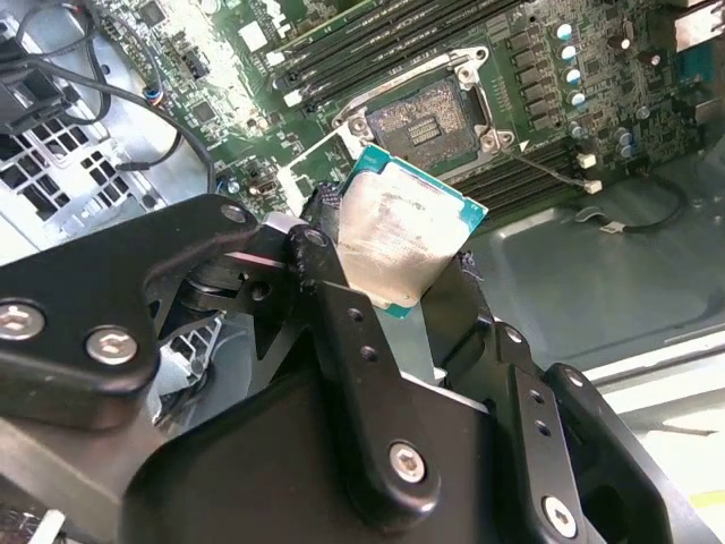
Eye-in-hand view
- pixel [43, 35] z-depth: 263 mm
- depth reading for pixel [18, 187]: 241 mm
- sensor-to-pixel [440, 484] distance: 62 mm
